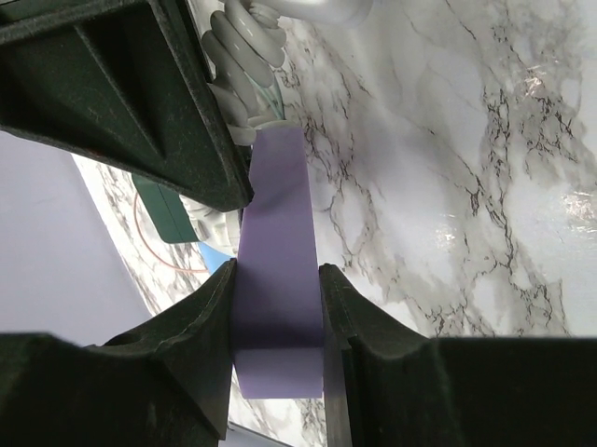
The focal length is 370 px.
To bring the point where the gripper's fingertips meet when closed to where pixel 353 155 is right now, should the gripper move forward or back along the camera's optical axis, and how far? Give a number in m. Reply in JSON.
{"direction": "forward", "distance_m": 0.109}

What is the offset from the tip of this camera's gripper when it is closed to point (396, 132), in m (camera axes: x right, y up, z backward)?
(0.067, 0.079, -0.081)

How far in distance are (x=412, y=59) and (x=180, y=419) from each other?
21.1 cm

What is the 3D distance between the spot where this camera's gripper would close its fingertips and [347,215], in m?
0.142

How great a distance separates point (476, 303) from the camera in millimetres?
239

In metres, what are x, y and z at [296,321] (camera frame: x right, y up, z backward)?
(-0.002, -0.030, -0.117)

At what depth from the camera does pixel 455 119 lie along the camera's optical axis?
0.673ft

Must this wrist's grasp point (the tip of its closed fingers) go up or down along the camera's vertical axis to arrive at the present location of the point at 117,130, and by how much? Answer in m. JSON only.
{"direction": "up", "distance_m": 0.052}

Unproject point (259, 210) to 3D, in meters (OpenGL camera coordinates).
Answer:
(-0.018, 0.007, -0.160)

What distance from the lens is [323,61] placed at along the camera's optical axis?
0.804 feet

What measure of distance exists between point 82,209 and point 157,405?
2.240 ft

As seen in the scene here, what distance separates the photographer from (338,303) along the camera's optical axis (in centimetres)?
10.0

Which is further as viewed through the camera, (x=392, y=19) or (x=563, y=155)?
(x=392, y=19)

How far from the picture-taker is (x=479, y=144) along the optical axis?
20.2 cm

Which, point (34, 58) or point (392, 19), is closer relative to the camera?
point (34, 58)

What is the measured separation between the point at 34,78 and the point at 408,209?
0.680 ft

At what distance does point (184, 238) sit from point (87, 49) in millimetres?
125

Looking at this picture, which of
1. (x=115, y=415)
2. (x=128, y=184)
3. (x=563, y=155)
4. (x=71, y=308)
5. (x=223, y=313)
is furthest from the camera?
(x=71, y=308)

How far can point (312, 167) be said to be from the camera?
28.6 cm

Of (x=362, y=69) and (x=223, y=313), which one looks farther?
(x=362, y=69)

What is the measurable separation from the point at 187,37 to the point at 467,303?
0.226 metres

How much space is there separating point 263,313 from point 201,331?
3.8cm

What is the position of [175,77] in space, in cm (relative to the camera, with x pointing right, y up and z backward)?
(-4.0, 4.8, -11.5)

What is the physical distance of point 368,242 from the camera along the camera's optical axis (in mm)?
278

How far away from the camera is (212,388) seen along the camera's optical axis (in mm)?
90

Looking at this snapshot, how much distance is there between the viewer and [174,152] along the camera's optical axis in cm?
13.1

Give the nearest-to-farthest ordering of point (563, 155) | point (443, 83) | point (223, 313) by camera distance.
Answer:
point (223, 313) < point (563, 155) < point (443, 83)
